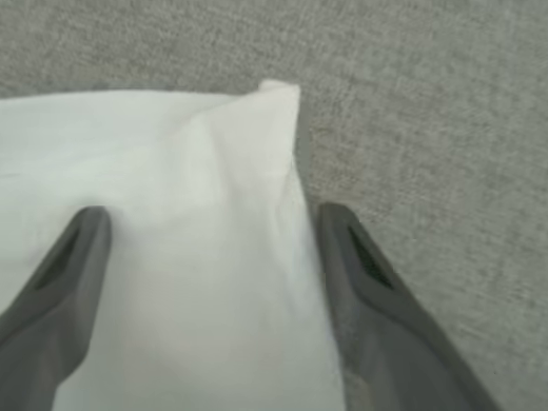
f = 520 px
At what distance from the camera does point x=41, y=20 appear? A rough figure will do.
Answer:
Roughly 11 centimetres.
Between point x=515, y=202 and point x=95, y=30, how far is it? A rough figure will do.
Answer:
Roughly 11 centimetres.
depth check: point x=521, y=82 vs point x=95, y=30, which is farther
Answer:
Point x=521, y=82.
